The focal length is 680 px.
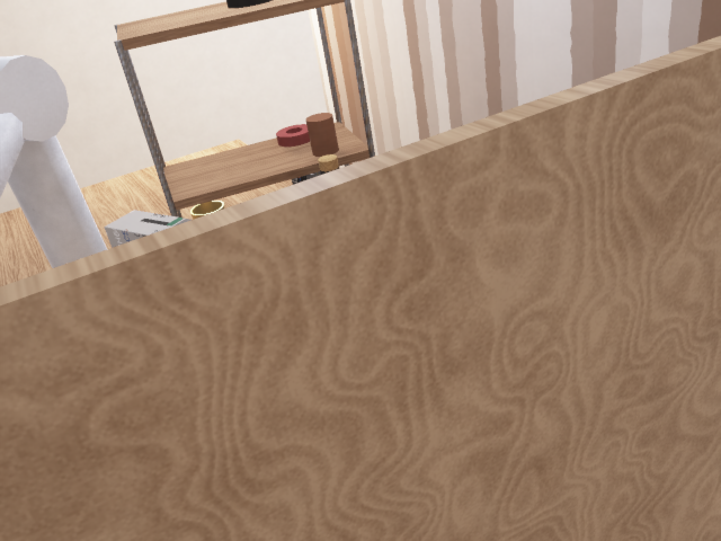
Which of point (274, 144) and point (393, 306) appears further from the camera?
point (274, 144)

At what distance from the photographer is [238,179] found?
3.743ft

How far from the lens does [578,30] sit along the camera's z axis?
123.4 centimetres

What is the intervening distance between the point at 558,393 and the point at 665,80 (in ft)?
0.74

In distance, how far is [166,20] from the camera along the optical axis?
107.9cm

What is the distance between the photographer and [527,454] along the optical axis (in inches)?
19.93

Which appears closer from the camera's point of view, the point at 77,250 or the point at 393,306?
the point at 393,306

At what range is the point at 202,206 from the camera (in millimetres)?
1526

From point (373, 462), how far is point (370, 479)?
1.3 cm

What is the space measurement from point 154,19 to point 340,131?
375 mm

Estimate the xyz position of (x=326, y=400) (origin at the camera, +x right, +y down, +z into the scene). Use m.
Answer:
(-0.020, 0.075, 0.392)

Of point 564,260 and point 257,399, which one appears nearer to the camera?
point 257,399

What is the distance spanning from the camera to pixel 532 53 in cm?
136.4

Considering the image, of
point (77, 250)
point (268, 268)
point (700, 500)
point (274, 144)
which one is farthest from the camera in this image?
point (274, 144)

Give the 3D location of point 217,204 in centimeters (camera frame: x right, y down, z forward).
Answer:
(-32.2, -14.9, 152.5)

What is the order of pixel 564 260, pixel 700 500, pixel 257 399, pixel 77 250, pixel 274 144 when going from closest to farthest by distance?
pixel 257 399
pixel 564 260
pixel 700 500
pixel 77 250
pixel 274 144

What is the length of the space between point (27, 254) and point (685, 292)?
5.295 feet

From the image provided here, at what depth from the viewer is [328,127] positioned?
115.1 centimetres

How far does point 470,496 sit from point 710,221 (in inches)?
10.69

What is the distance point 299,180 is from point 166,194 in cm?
49.0

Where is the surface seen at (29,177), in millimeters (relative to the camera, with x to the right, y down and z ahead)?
(-403, -113, 824)

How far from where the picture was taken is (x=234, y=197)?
181.5 centimetres

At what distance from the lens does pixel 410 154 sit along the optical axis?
1.190 ft
